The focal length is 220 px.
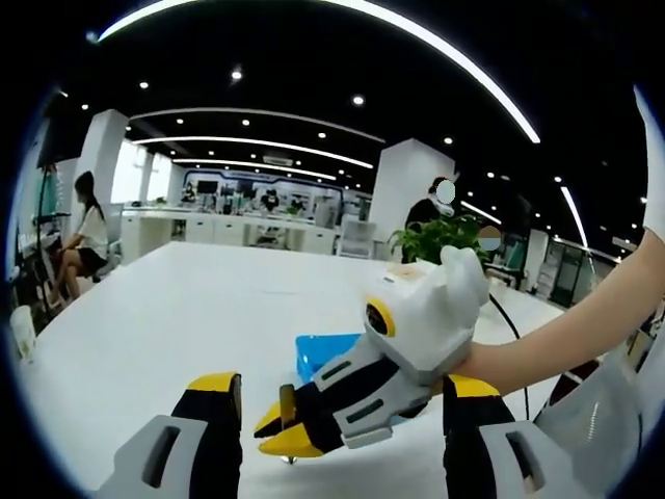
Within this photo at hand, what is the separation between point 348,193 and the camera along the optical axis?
5.06m

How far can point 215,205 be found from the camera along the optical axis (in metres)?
4.66

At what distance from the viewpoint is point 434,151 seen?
10.078 ft

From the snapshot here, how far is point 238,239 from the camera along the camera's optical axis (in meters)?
2.43

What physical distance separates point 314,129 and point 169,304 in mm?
4284

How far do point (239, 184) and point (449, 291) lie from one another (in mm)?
5763

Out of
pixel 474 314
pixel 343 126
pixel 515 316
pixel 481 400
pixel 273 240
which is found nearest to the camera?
pixel 481 400

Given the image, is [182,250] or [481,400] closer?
[481,400]

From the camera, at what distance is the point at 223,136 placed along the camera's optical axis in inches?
147.80

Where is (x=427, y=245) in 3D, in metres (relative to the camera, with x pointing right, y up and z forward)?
(0.302, 0.092, 0.756)

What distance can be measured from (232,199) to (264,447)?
5.71 metres

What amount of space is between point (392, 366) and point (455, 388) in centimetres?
6.4

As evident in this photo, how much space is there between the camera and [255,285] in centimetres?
58.5

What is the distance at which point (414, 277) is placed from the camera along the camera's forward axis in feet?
0.40

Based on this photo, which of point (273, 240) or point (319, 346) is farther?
point (273, 240)

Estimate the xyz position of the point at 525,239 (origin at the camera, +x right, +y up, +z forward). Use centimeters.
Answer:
(158.8, 27.7, 143.1)

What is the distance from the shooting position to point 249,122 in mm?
3246

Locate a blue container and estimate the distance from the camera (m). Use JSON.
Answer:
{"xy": [324, 355], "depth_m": 0.313}
